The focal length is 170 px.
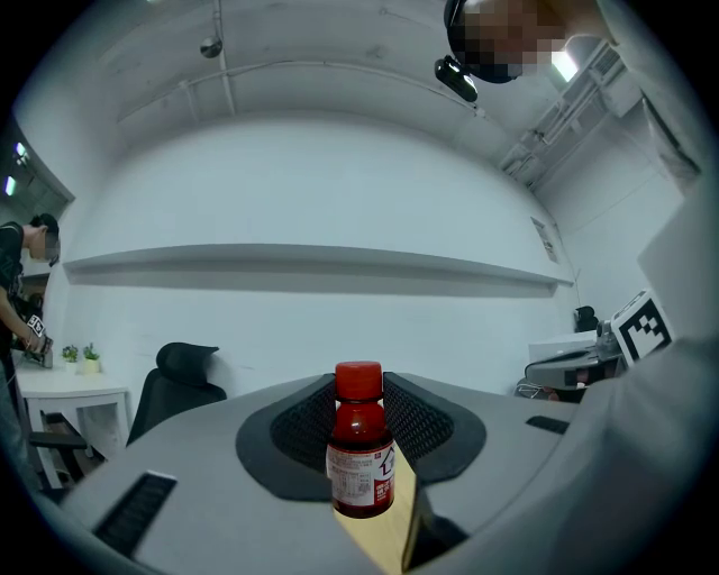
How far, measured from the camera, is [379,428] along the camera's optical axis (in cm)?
9.5

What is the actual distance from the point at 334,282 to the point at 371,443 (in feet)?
2.44

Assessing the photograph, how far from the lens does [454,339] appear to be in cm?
84.0

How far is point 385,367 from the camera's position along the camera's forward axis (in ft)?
2.39

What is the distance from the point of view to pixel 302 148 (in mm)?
888

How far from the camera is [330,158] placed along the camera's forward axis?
889 millimetres

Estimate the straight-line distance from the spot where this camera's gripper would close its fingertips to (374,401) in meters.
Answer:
0.02

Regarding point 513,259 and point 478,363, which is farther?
point 513,259

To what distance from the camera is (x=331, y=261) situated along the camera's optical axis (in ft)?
2.67

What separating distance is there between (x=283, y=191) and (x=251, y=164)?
14.42 inches

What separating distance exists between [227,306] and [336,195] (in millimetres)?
746

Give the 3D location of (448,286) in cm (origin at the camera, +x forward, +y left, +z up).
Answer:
(94.2, -53.7, 1.4)

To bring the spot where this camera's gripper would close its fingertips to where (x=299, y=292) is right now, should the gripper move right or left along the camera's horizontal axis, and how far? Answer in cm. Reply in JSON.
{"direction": "left", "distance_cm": 28.3}

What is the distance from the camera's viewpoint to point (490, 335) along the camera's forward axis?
899 millimetres

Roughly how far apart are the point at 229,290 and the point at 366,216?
745mm

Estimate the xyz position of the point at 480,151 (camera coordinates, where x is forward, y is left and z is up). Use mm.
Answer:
(1466, -1488, 1698)

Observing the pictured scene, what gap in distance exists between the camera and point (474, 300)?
955 mm

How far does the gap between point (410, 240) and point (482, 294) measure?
2.204 feet

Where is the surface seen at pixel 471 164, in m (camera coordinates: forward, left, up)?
(1.348, -1.179, 1.312)

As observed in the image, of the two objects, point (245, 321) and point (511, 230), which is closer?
point (245, 321)

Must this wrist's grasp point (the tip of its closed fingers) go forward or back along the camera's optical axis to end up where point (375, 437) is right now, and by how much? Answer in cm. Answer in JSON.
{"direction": "back", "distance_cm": 1.9}

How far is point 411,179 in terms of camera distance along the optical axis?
96.6 cm

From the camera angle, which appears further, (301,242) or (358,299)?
(358,299)

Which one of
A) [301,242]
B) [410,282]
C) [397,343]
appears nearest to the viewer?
[301,242]

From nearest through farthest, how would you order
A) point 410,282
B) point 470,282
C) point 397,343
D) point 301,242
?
1. point 301,242
2. point 397,343
3. point 410,282
4. point 470,282

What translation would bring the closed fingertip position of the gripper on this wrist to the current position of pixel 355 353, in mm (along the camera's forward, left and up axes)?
(614, 22, -231)

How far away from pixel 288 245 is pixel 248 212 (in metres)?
0.27
